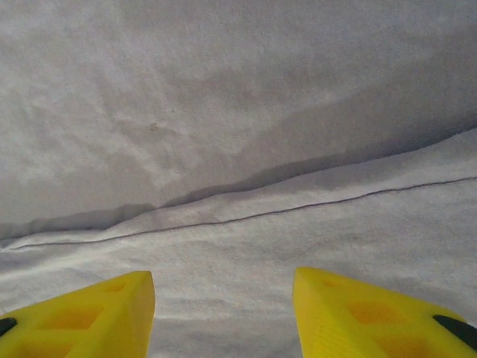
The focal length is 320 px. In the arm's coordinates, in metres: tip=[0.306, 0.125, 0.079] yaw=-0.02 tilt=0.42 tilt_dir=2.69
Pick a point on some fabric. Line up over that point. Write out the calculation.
Fabric: pixel (128, 93)
Where the gripper would land: (273, 204)
Offset right in the picture ≈ -0.077 m
Offset up in the picture ≈ 0.051 m
Picture right, in the arm's axes = (cos(yaw), sin(yaw)) = (cos(-0.02), sin(-0.02)) = (1.000, -0.020)
Picture up, in the arm's axes = (-sin(yaw), cos(yaw)) = (0.020, 1.000)
Move = offset right × picture right + offset up × picture up = -0.077 × (1.000, -0.020) + 0.051 × (0.020, 1.000) = (-0.076, 0.053) m
Target = tip + move = (0.306, 0.125) + (-0.076, 0.053) = (0.230, 0.178) m
Distance to move = √((-0.076)² + 0.053²) = 0.093 m
Lined up already (within 0.02 m)? 0.093 ≥ 0.02, so no
